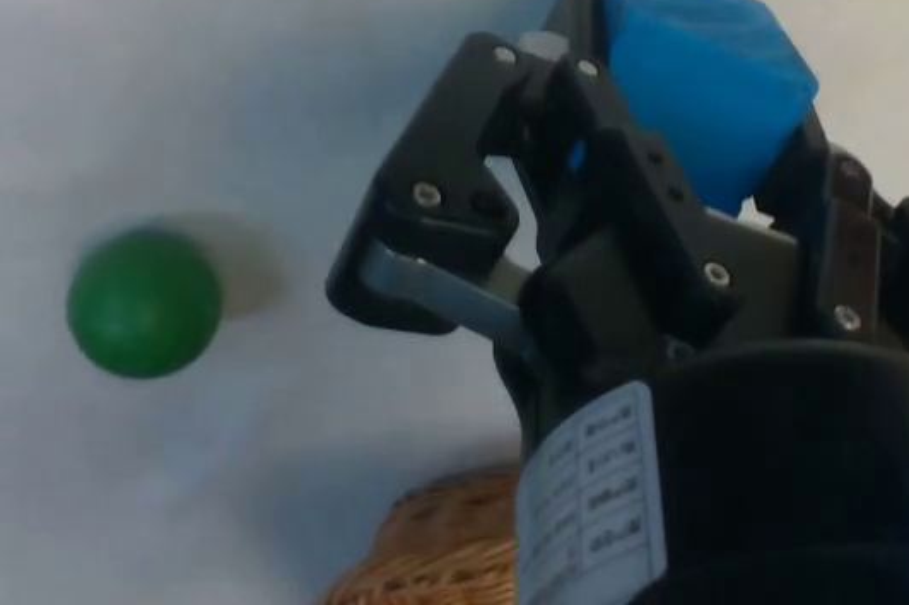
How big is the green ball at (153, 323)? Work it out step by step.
Real size ~ 4.1 cm
Edges: (113, 242), (177, 370)
Size in the image = sqrt((177 - 113)**2 + (370 - 242)**2) = 143 px
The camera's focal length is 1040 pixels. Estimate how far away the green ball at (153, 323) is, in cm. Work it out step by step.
Distance = focal length * real size / size in the image = 1040 * 4.1 / 143 = 29.8 cm
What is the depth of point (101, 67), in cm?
28.5
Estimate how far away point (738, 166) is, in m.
0.22
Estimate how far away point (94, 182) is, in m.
0.30
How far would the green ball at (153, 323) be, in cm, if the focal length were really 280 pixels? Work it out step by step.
Distance = focal length * real size / size in the image = 280 * 4.1 / 143 = 8.0 cm
